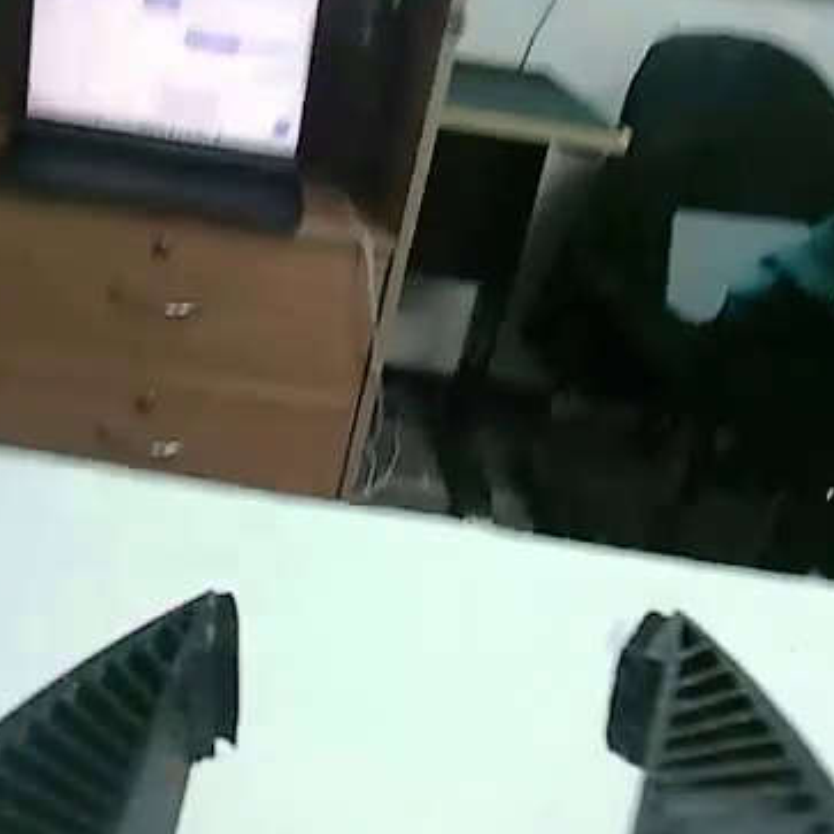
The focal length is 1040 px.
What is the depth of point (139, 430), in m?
1.292
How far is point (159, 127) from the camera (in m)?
1.290
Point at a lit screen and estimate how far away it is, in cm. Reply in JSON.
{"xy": [171, 56], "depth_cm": 124.6}
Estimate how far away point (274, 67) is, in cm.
125.4
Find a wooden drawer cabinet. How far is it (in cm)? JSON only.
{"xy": [150, 343], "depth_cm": 123.8}
